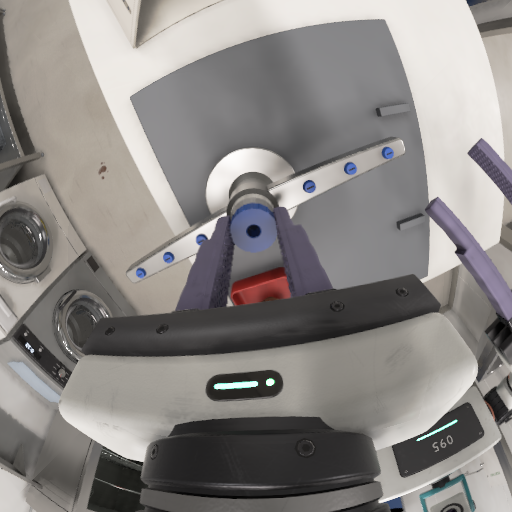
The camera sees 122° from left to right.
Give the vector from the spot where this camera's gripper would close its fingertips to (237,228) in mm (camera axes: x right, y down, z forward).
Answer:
(-13, 6, -17)

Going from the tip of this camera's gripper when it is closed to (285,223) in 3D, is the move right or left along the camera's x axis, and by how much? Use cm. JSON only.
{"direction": "right", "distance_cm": 2.2}

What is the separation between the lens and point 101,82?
0.221 m

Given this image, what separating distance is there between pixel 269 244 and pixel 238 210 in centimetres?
3.8

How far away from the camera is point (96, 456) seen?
0.711 metres

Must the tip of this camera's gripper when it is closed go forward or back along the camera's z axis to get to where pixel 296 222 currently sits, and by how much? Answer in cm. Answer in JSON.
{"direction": "forward", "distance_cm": 11.5}

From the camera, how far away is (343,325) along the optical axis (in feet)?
0.211

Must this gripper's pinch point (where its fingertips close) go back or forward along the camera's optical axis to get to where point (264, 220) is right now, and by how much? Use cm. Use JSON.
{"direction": "back", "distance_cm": 2.0}

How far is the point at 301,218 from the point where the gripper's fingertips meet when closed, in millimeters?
131

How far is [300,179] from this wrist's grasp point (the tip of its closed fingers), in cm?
6.3

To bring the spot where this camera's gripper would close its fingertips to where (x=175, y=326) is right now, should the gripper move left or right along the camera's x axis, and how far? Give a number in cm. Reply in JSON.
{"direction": "left", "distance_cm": 2.5}

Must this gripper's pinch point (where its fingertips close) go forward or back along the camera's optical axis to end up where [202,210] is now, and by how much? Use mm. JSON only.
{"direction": "forward", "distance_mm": 104}

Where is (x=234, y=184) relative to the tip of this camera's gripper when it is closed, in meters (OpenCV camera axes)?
(-0.024, -0.058, 0.072)

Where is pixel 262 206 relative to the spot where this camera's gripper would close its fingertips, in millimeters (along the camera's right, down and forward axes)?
(7, -13, -14)

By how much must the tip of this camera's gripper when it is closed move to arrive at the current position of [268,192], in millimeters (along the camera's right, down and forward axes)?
(14, -31, 10)

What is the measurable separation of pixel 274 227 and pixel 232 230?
3.4 centimetres

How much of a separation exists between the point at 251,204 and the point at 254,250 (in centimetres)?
3.8

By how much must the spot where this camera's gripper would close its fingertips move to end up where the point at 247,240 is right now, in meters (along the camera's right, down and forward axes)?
(-0.005, 0.015, -0.012)

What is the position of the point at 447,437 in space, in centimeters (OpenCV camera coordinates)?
(37.5, 35.5, 26.3)

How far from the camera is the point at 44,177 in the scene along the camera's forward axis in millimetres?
1045
